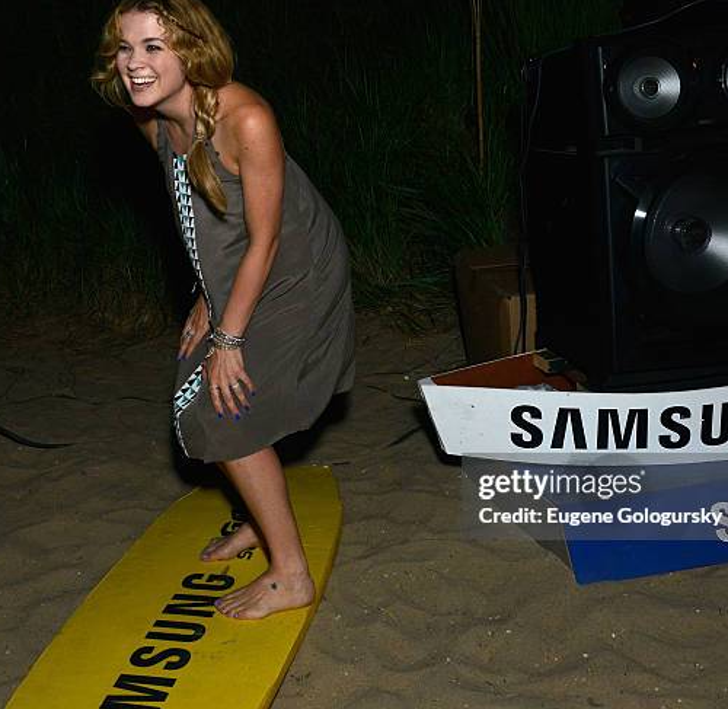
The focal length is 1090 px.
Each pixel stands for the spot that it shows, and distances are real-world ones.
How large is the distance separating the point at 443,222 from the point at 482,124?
1.43 feet

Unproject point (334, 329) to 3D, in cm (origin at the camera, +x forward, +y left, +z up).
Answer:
(242, 7, 6)

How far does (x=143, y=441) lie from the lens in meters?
3.63

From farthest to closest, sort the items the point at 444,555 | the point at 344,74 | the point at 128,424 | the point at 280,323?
the point at 344,74, the point at 128,424, the point at 444,555, the point at 280,323

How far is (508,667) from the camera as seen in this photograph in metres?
2.30

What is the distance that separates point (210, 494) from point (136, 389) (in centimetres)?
114

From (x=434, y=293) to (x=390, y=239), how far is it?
34 cm

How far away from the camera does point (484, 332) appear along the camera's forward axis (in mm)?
3648

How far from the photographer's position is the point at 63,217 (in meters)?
5.32

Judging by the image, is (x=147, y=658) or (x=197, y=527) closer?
(x=147, y=658)

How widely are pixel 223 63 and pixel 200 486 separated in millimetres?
1490

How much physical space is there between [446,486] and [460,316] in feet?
3.19

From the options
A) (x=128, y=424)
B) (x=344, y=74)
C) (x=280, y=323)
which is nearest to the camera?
(x=280, y=323)

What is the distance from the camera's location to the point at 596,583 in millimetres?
2584

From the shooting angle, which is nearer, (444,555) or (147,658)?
(147,658)

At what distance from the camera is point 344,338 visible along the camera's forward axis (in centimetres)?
243

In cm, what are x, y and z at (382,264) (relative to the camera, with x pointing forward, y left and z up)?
(480, -8, 40)

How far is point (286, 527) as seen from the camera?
2445 mm

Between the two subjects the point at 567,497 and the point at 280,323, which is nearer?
the point at 280,323

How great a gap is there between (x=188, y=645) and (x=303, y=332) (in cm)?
73

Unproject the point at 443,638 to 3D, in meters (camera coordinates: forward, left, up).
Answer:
(2.42, -0.18, -0.63)

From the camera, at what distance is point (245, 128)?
2107 millimetres

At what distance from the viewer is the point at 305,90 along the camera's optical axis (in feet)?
18.1
